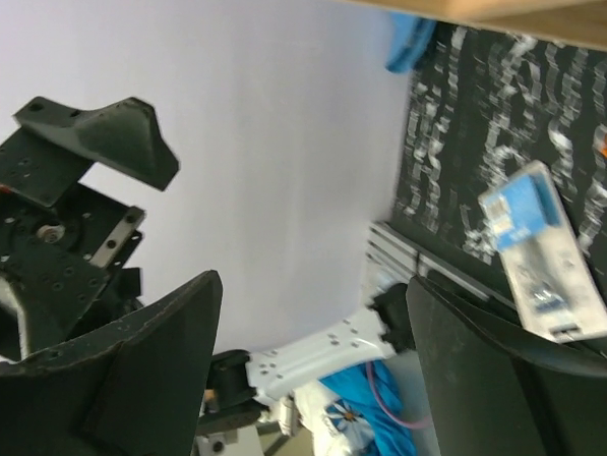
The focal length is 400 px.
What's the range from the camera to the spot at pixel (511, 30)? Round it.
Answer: roughly 31 centimeters
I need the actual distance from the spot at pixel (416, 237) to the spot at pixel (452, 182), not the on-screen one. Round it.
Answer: roughly 14 centimeters
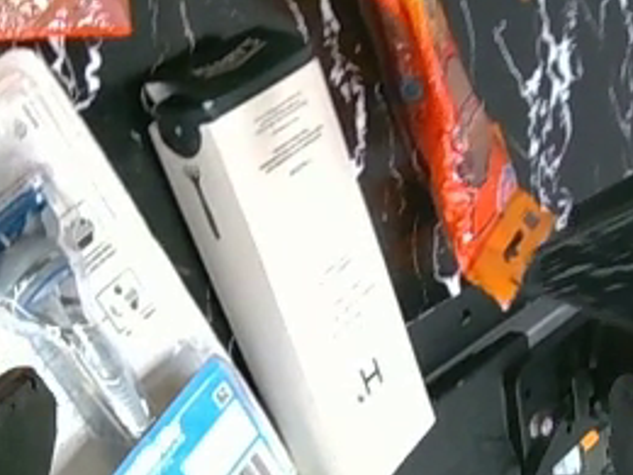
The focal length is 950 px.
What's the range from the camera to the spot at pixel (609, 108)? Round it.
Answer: roughly 59 centimeters
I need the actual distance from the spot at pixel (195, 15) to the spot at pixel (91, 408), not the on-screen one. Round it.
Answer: roughly 14 centimeters
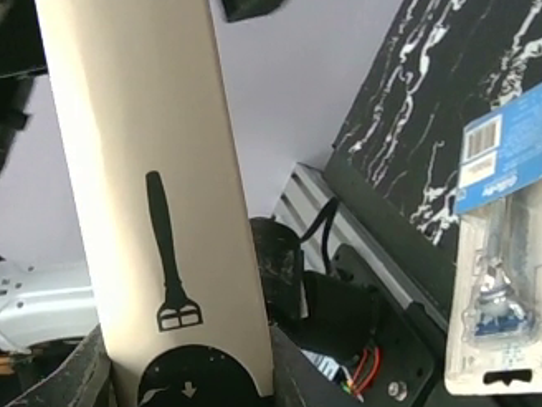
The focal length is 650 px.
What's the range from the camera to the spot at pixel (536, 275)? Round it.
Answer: roughly 39 centimeters
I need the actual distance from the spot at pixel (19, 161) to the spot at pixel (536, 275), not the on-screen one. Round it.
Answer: roughly 56 centimeters
